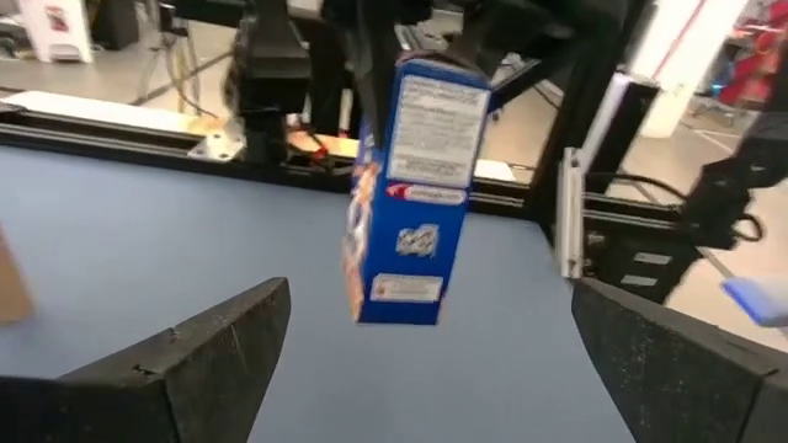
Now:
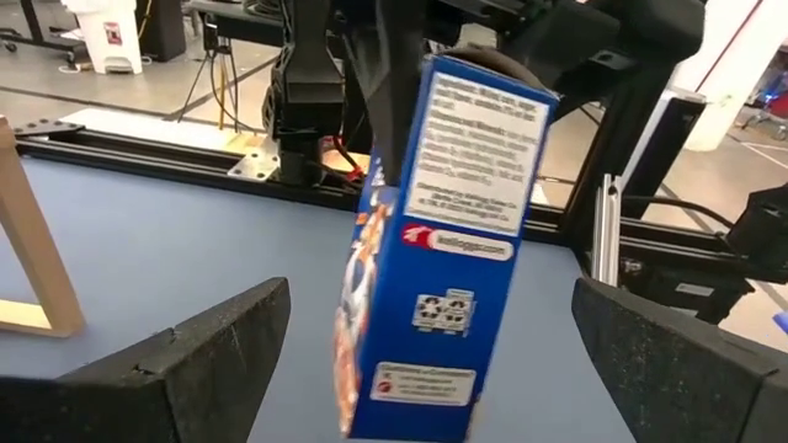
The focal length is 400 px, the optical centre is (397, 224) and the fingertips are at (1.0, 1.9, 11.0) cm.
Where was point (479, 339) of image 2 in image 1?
[442, 258]
